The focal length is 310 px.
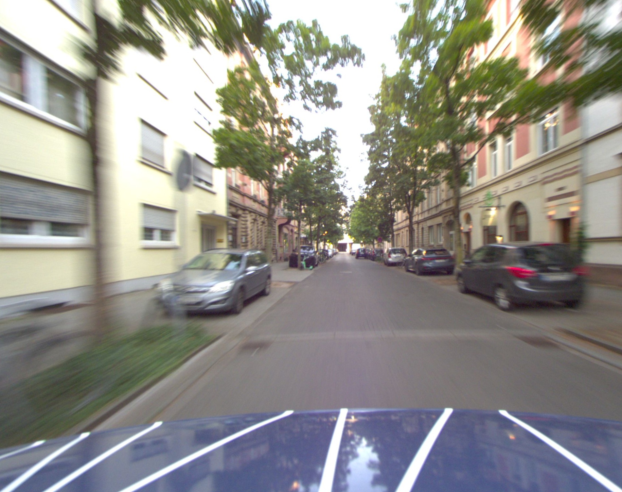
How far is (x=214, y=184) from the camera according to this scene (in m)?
16.7

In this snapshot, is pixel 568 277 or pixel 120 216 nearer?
pixel 568 277

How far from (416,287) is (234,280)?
7191mm

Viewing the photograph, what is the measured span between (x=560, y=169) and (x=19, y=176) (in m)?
16.0

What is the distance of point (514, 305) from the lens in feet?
20.2

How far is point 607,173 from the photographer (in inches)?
346

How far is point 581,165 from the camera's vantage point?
994cm

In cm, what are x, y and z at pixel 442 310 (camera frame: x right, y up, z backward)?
(336, -163, -749)

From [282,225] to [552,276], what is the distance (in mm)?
29015

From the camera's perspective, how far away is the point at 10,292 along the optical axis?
685 cm

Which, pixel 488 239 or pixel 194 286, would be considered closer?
pixel 194 286

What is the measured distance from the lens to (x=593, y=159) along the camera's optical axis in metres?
9.33

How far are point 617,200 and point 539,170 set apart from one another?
4.19 m

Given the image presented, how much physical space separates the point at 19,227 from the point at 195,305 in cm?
431

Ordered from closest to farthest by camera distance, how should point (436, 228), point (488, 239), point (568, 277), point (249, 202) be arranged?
point (568, 277), point (488, 239), point (249, 202), point (436, 228)

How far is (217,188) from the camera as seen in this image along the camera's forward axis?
16928 millimetres

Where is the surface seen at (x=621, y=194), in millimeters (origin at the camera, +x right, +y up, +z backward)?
(9267, 1531, -8317)

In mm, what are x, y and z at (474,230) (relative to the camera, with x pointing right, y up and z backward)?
(10442, 976, -18688)

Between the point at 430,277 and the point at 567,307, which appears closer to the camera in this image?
the point at 567,307

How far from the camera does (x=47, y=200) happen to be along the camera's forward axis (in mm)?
7767

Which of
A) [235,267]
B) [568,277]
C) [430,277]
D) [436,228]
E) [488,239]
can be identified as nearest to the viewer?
[568,277]

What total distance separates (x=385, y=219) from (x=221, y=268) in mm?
25599

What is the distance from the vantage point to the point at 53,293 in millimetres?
7757
